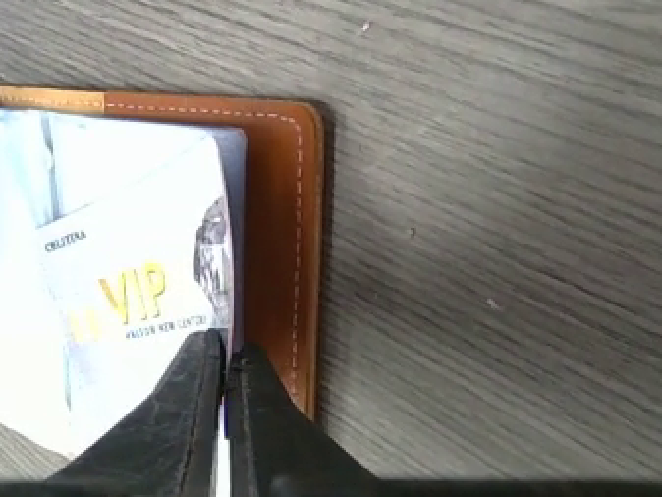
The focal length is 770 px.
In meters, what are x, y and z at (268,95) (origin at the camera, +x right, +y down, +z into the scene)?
(-0.013, -0.030, 0.152)

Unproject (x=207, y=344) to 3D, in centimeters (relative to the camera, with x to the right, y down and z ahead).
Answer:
(-2.2, 1.7, 13.6)

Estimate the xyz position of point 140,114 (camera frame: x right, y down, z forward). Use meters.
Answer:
(-0.043, -0.030, 0.168)

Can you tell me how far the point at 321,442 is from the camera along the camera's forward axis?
9.2 centimetres

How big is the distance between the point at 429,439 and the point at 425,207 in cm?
4.5

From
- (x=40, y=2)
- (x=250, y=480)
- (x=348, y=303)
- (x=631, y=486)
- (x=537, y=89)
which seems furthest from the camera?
(x=40, y=2)

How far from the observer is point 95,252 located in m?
0.177

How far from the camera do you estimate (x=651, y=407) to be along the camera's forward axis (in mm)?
127

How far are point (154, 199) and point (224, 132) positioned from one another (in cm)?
2.4

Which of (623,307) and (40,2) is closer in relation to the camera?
(623,307)

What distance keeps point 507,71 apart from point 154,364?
100 mm

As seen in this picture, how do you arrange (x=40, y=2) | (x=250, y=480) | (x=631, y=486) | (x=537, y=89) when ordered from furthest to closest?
(x=40, y=2)
(x=537, y=89)
(x=250, y=480)
(x=631, y=486)

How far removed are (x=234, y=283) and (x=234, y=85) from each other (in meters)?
0.040

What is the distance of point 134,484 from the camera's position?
76mm

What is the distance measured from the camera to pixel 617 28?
0.384 ft

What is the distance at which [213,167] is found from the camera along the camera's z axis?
152mm

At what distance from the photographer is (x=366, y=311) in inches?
5.95

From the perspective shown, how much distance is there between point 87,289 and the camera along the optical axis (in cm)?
18.2

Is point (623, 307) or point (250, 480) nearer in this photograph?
point (250, 480)

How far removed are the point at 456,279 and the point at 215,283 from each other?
0.048 metres

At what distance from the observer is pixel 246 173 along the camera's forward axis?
0.154 m
